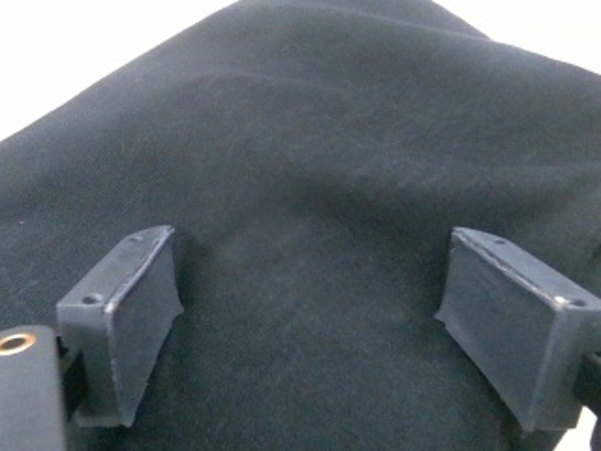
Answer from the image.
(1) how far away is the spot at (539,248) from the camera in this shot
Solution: 10.3 cm
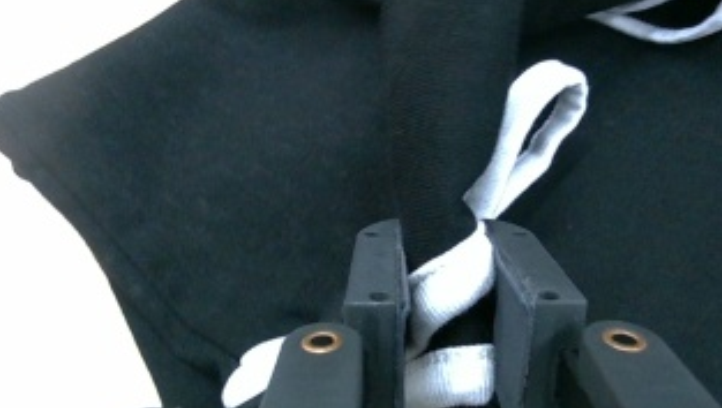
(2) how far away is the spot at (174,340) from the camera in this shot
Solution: 13.4 cm
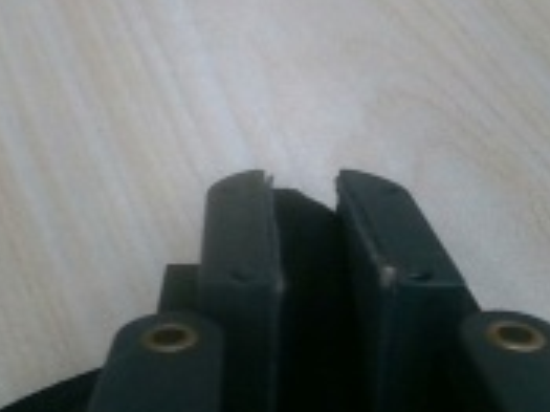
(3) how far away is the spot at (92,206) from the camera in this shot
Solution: 12.3 cm
